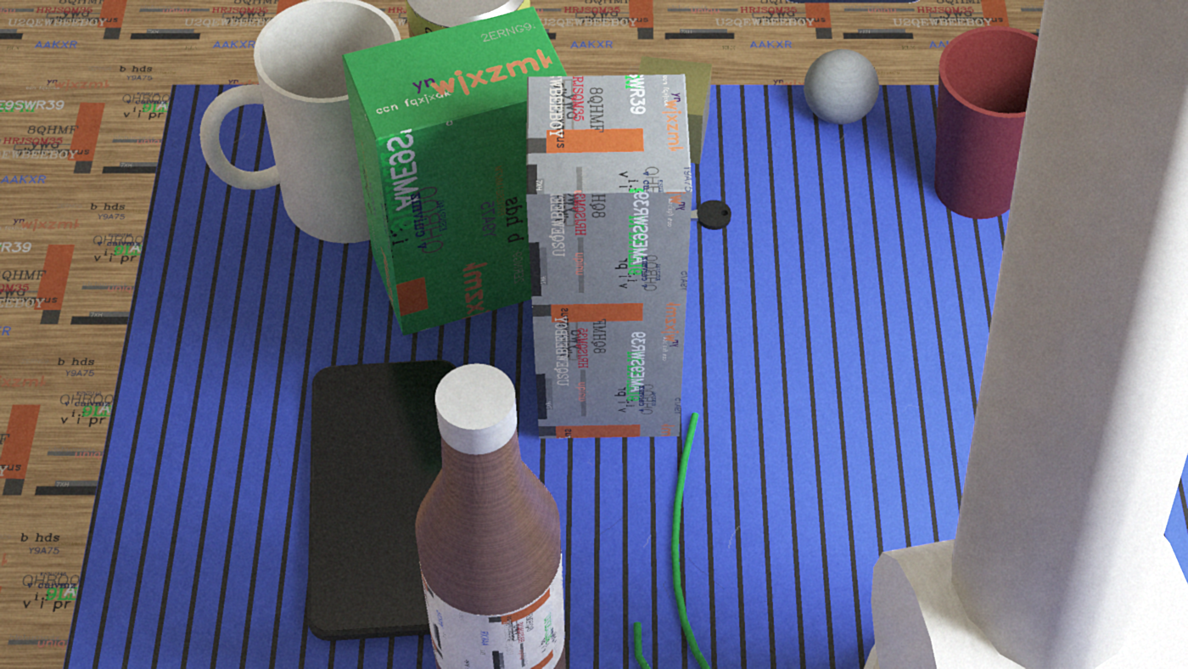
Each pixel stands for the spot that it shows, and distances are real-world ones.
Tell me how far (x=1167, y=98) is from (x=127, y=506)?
59.5 centimetres

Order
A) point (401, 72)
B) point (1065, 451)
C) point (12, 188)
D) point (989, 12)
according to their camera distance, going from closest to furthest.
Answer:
1. point (1065, 451)
2. point (401, 72)
3. point (12, 188)
4. point (989, 12)

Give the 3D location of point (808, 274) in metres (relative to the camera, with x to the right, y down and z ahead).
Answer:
(0.117, -0.033, 1.055)

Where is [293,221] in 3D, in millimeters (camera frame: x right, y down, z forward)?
(-168, -63, 1078)

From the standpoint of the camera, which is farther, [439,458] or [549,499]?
[439,458]

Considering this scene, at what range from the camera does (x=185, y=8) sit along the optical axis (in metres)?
2.403

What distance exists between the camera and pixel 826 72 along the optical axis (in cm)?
109.1

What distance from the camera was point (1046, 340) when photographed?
0.642 metres

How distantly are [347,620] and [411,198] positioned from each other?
20.6 cm

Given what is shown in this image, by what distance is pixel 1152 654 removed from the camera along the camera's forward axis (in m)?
0.769

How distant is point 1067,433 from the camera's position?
664mm

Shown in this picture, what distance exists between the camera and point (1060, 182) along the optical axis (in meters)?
0.598

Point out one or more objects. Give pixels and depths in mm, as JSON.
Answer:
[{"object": "key", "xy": [712, 215], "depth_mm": 1076}, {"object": "cup", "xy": [977, 132], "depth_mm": 1013}]

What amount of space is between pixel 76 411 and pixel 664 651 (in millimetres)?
1266

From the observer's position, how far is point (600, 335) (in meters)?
0.921

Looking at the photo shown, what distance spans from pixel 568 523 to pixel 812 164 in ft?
0.898

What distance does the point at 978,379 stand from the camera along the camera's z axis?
1.012m
